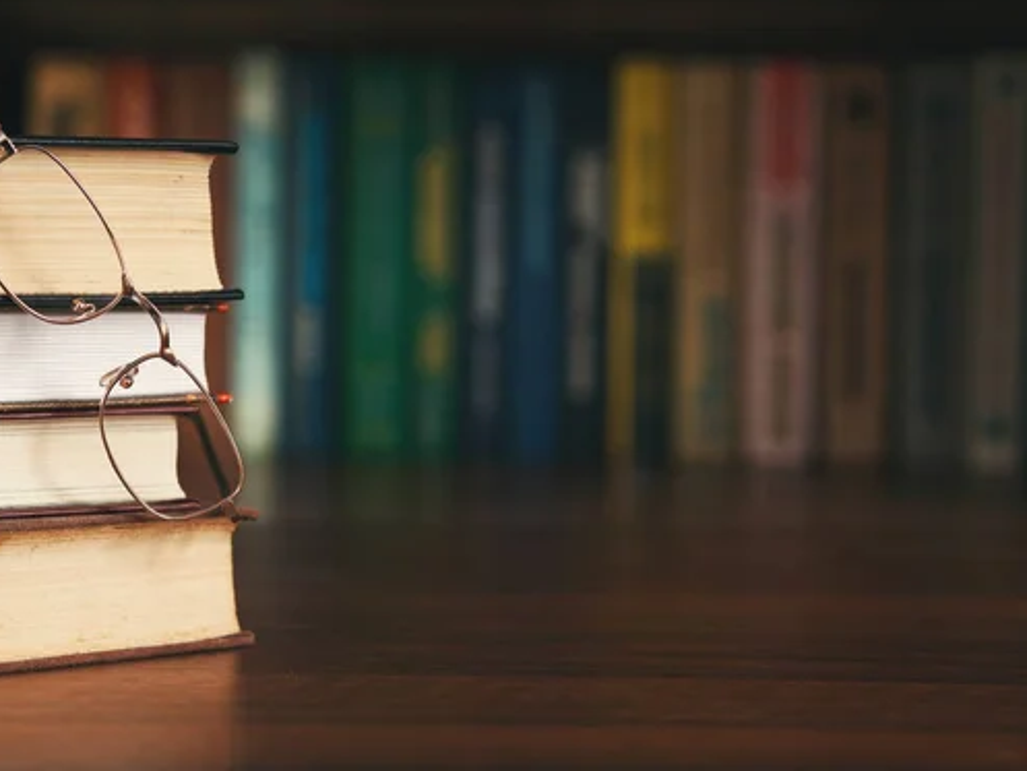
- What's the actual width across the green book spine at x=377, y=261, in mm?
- 31 millimetres
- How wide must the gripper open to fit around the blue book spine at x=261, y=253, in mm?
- 22 millimetres
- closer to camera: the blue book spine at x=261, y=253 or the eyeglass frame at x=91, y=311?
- The eyeglass frame
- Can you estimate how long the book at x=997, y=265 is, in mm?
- 192 millimetres
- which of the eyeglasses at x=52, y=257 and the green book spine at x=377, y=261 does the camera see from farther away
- The green book spine
